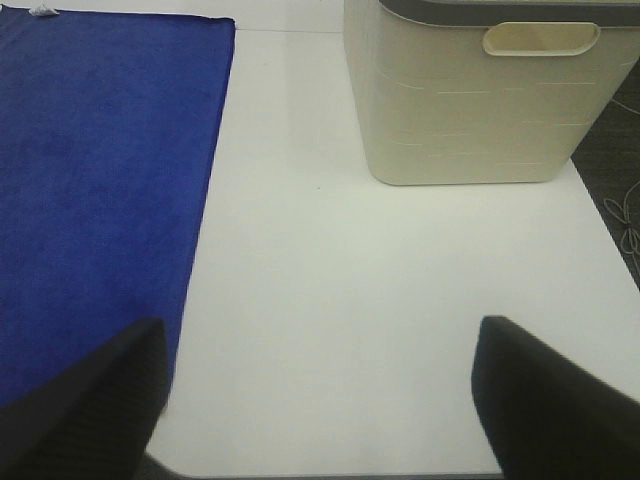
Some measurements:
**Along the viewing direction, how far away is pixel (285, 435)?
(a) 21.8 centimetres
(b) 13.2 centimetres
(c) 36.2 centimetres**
(c) 36.2 centimetres

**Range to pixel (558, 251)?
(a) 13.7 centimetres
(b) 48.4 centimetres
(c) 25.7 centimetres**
(b) 48.4 centimetres

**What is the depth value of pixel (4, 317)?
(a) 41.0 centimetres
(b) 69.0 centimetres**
(a) 41.0 centimetres

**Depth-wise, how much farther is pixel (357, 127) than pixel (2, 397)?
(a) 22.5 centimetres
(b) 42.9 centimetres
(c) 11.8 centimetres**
(a) 22.5 centimetres

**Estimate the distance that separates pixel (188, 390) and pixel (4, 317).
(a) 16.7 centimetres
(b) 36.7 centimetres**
(a) 16.7 centimetres

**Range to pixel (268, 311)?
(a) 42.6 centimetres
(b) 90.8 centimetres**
(a) 42.6 centimetres

